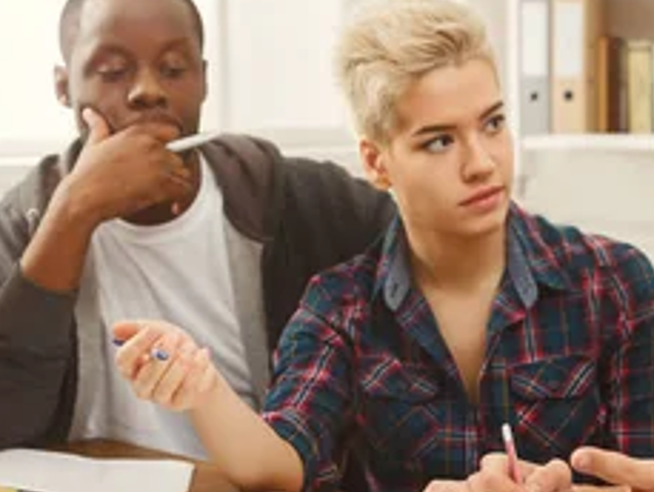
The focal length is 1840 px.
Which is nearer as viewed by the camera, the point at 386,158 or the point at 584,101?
the point at 386,158

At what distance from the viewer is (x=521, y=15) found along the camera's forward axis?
4.16 metres

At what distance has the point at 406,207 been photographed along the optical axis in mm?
2161

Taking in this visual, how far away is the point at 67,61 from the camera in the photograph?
2.55m

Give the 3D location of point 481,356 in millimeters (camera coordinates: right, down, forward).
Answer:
(179, 128, 2126)

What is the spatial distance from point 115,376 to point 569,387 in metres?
0.67

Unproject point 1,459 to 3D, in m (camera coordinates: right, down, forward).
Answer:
(-0.36, 0.24, 2.06)

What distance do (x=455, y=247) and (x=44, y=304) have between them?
1.68 feet

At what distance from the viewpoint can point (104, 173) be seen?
2.34m

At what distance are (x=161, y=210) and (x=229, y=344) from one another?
206 millimetres

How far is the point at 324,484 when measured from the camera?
6.67 ft

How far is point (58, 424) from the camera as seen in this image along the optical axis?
2371 millimetres

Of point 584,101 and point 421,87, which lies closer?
point 421,87

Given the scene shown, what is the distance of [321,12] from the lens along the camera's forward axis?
438 cm

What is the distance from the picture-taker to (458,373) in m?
2.10

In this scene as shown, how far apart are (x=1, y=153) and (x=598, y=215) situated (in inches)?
55.9

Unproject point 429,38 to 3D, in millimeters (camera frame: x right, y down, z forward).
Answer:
(119, -239, 2130)

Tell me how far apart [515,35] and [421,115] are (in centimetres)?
209

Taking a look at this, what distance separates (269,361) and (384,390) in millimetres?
428

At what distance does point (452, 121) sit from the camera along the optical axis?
6.92ft
